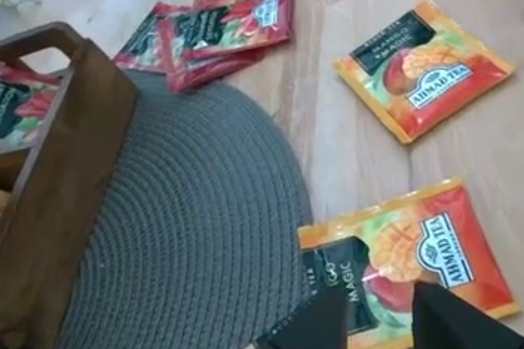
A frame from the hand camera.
Looking at the image, is the red sachet @ (242, 21) situated on the gripper's left or right?
Answer: Left.
Robot, how far forward along the tool axis is the red sachet @ (242, 21) from your fingertips? Give it in centimeters.
Answer: 24.5 centimeters.
How far off is the orange tea sachet @ (423, 67) from the fingertips in each gripper direction? Give it in centimeters.
Answer: 3.6 centimeters right, 4.1 centimeters up, 15.7 centimeters forward.
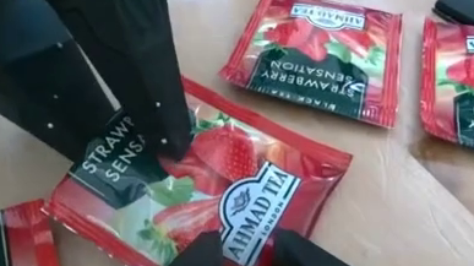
How far off is the strawberry sachet @ (254, 179) from the fingertips in each gripper direction? Give it in centimeters.
Answer: 0.3 centimeters right, 1.6 centimeters up, 0.5 centimeters forward.
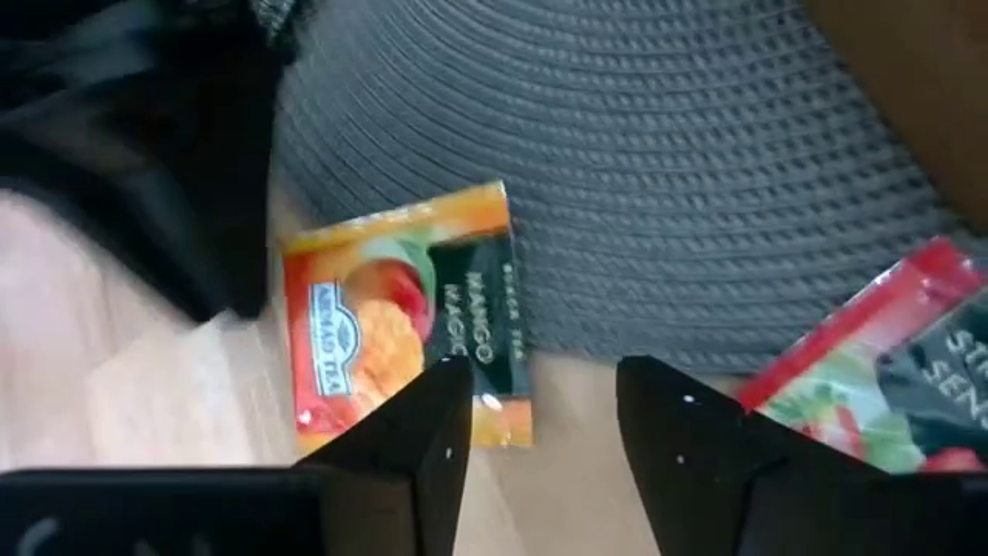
How far off is the red strawberry tea sachet from the fingertips in each gripper direction? Give it in centimeters.
Answer: 6.9 centimeters right, 0.1 centimeters down, 0.6 centimeters back.
